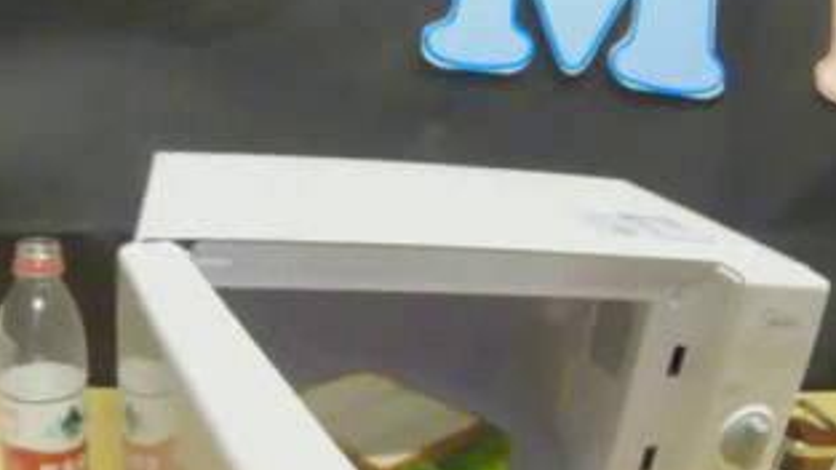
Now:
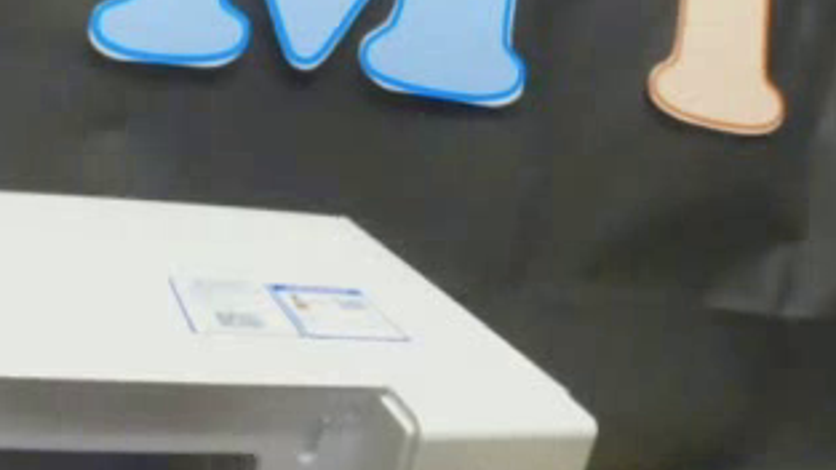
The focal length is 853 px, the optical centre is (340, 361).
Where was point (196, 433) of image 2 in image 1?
[615, 287]
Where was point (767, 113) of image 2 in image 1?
out of view
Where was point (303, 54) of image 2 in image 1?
[570, 63]
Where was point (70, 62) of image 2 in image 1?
[407, 69]
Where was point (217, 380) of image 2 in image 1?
[628, 254]
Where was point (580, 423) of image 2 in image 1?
[819, 282]
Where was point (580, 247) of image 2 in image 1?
[775, 202]
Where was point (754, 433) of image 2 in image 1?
out of view
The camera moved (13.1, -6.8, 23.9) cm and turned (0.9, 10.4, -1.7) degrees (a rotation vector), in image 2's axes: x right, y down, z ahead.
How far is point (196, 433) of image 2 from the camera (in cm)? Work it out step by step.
Same point in image 1: (615, 287)
Lens distortion: too large to triangulate
Depth ≈ 28.6 cm
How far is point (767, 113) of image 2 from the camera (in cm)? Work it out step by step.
Same point in image 1: out of view, so can't triangulate
Depth ≈ 76.3 cm
